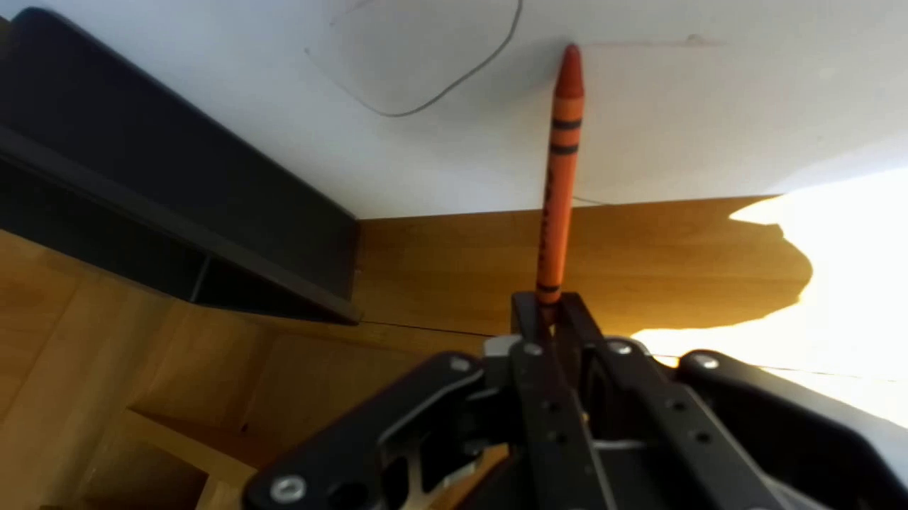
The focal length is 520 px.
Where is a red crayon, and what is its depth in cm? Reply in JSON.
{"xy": [560, 177], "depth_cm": 13.4}
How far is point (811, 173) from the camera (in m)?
0.14
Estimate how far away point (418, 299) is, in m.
0.38
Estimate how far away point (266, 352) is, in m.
0.65
